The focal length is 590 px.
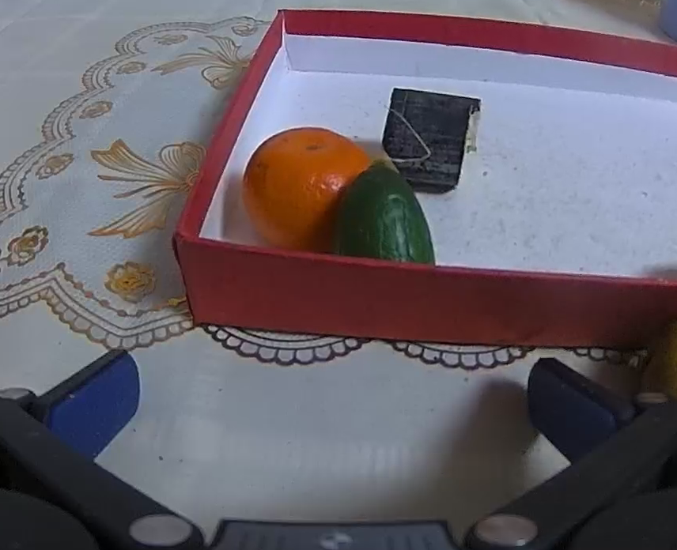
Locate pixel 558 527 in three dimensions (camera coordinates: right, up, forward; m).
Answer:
(0.026, -0.031, 0.063)

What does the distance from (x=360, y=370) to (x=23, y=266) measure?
120 mm

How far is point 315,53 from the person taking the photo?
0.29m

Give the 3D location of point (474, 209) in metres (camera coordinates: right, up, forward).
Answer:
(0.050, 0.024, 0.213)

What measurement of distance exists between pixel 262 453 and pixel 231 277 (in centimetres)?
4.7

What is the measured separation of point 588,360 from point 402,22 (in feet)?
0.65

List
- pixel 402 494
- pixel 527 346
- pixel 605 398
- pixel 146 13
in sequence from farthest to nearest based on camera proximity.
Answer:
pixel 146 13, pixel 527 346, pixel 402 494, pixel 605 398

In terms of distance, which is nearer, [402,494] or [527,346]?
[402,494]

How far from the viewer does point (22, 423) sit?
0.273ft

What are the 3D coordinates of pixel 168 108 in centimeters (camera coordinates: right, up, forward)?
(-8.2, 7.9, 26.7)

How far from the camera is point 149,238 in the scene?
198 mm

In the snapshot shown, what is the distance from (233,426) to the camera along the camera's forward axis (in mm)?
146

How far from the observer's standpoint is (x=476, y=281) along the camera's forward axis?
0.15 meters

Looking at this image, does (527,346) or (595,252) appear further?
(595,252)

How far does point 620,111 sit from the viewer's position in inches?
10.92

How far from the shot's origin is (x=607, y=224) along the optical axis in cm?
21.0

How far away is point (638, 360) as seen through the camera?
0.16 m

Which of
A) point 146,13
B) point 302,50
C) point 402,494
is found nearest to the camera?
point 402,494

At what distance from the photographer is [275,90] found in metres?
0.27

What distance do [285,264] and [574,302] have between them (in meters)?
0.08

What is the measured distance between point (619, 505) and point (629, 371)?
10.9cm

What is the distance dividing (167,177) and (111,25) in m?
0.21

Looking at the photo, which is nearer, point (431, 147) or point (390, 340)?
point (390, 340)
